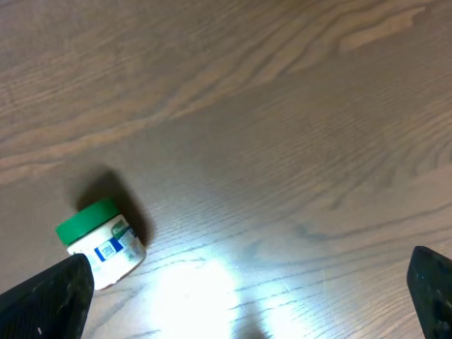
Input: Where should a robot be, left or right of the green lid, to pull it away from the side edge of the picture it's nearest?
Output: Right.
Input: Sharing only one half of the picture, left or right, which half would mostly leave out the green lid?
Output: Right.
